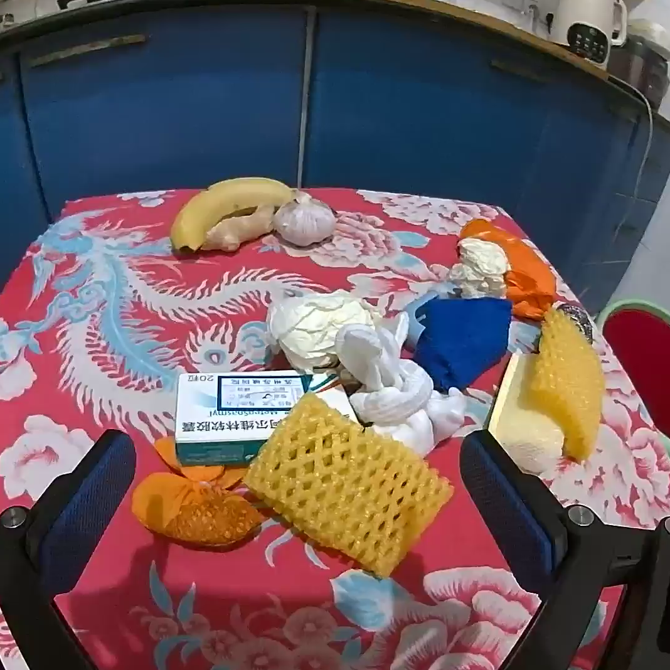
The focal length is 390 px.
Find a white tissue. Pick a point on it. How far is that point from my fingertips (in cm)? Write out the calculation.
Where the fingertips would meet: at (300, 422), depth ≈ 13.1 cm
White tissue: at (398, 397), depth ≈ 18.1 cm
Ahead = object depth - fingertip depth = 18.1 - 13.1 = 5.0 cm
Right of the fingertips ≈ 4.7 cm
Down from the fingertips ≈ 0.2 cm
Distance = sqrt(ahead^2 + right^2 + down^2) = sqrt(5.0^2 + 4.7^2 + 0.2^2) = 6.9 cm
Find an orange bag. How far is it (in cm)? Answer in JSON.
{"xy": [531, 287], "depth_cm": 28.2}
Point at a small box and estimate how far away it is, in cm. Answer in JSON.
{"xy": [228, 414], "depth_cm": 18.1}
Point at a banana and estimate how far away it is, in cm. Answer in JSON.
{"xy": [231, 196], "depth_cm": 36.1}
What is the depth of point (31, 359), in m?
0.231
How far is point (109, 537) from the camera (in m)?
0.154
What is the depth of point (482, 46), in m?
0.442
